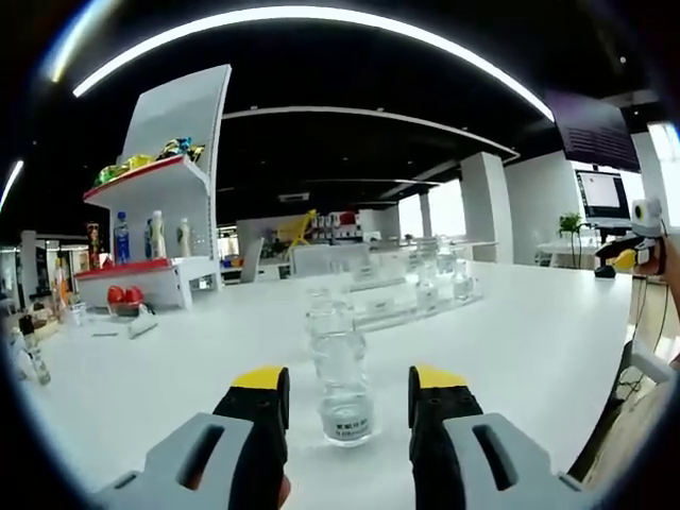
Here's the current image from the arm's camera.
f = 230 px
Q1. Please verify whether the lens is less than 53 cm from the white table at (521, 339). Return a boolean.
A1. true

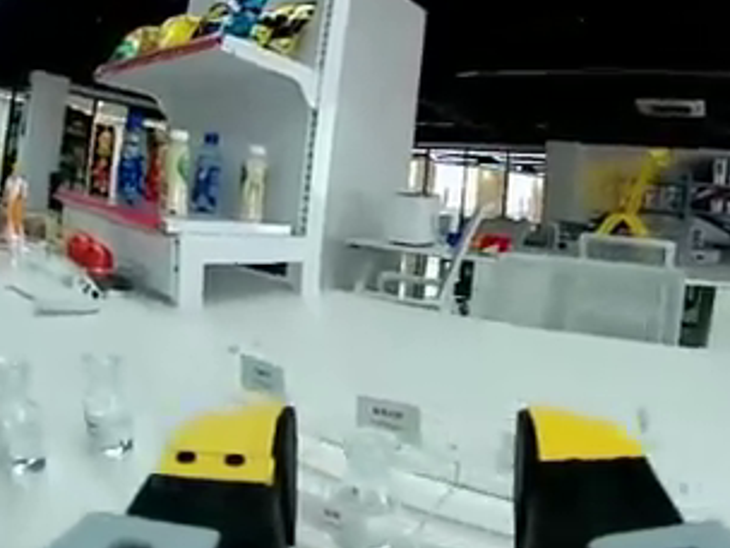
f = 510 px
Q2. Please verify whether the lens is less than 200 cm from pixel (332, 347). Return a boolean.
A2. true

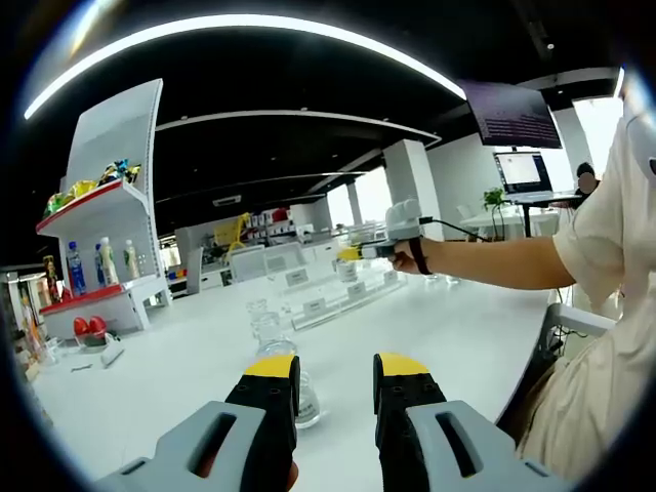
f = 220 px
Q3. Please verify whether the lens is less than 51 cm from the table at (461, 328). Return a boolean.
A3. true

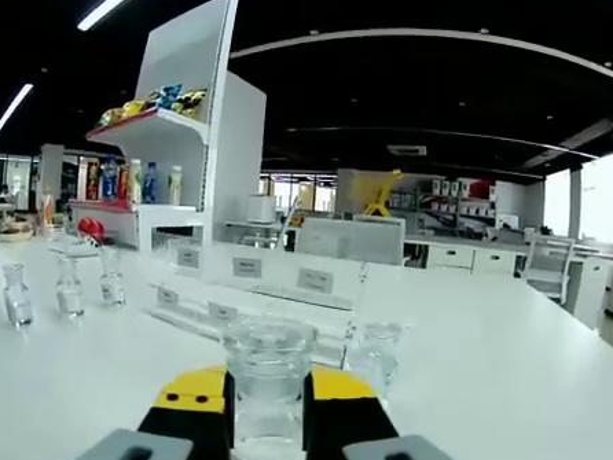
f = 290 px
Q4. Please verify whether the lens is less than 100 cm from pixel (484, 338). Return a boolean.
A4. true

